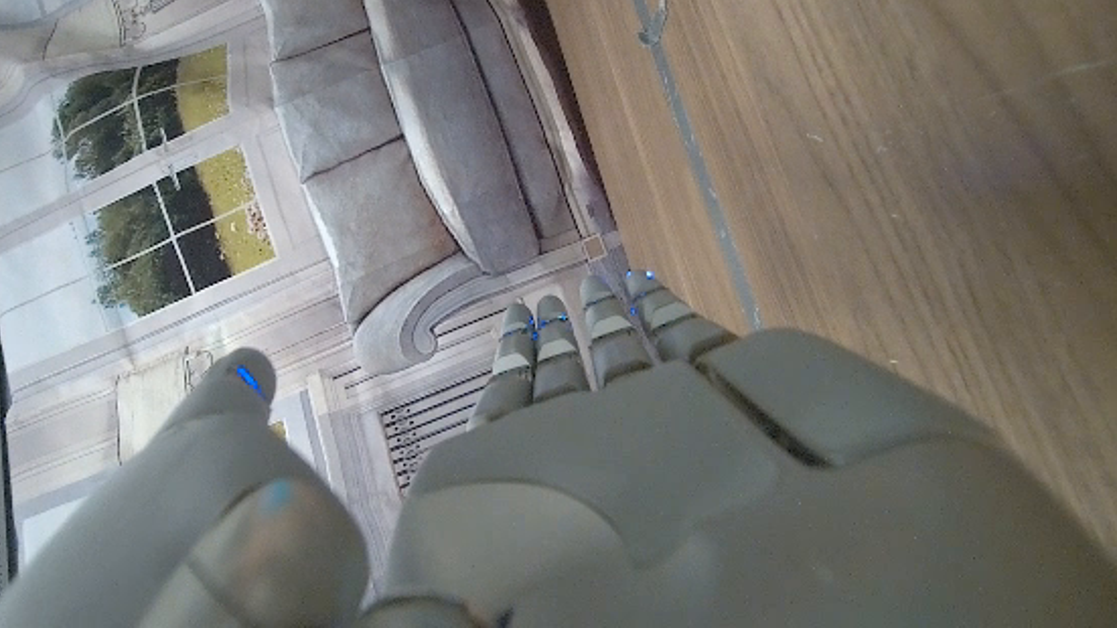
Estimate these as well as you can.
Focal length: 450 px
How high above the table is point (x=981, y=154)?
Measured up from the table, point (x=981, y=154) is at 0 mm.
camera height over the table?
The lens's height over the table is 123 mm.
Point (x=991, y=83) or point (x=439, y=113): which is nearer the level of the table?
The one that's lower is point (x=991, y=83).
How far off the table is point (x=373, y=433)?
Point (x=373, y=433) is 346 mm above the table.
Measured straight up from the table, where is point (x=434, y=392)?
Point (x=434, y=392) is 265 mm above the table.
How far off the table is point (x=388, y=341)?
Measured up from the table, point (x=388, y=341) is at 306 mm.
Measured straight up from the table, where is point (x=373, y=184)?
Relative to the table, the height of point (x=373, y=184) is 282 mm.
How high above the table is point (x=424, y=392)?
Relative to the table, the height of point (x=424, y=392) is 277 mm.
